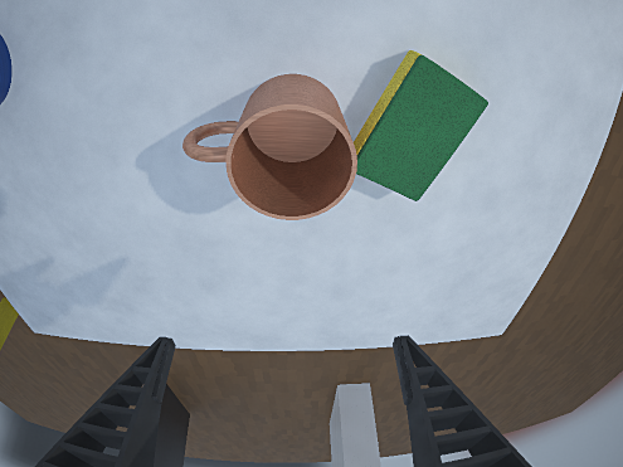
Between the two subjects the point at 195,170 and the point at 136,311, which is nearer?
the point at 195,170

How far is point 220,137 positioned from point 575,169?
372 mm

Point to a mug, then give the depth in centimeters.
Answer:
(285, 149), 27.2 centimeters

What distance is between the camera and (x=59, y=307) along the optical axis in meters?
0.406

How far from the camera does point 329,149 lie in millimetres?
267

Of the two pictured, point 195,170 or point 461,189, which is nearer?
point 195,170

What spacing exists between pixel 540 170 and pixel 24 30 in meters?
0.513

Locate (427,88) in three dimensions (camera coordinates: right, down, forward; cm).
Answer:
(8.3, -10.4, 21.6)

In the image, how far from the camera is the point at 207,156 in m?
0.199

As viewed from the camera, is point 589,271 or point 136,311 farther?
point 589,271

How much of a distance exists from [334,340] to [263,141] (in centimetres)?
30.8

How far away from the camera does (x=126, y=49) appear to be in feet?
0.686

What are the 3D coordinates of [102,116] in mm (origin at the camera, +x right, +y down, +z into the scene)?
(-181, -104, 242)

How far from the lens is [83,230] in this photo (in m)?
0.318

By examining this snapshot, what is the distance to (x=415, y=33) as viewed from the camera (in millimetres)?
216

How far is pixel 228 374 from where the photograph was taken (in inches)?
75.74

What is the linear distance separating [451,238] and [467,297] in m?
0.121

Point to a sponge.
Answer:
(415, 126)

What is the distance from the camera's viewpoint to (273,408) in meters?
2.303
